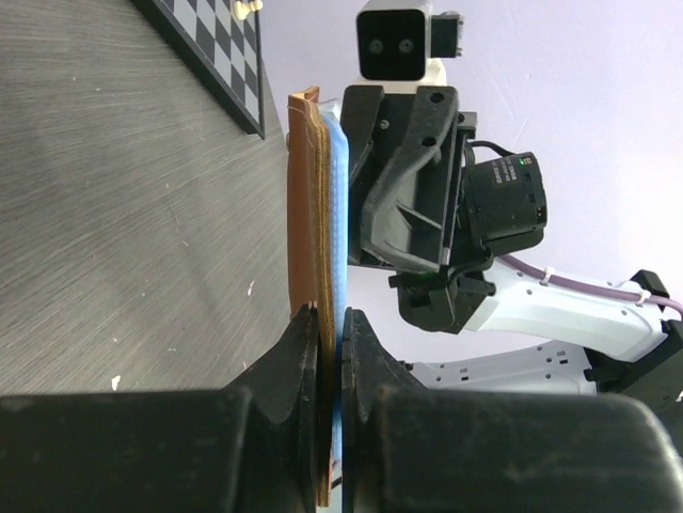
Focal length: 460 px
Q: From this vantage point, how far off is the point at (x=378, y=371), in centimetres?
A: 9.0 centimetres
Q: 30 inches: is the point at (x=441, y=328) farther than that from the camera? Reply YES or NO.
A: NO
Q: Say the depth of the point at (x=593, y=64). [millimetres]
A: 663 millimetres
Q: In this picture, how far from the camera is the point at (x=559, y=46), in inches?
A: 26.0 inches
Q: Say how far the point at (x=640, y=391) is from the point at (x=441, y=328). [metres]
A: 0.222 metres
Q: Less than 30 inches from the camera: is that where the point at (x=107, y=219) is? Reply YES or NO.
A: YES
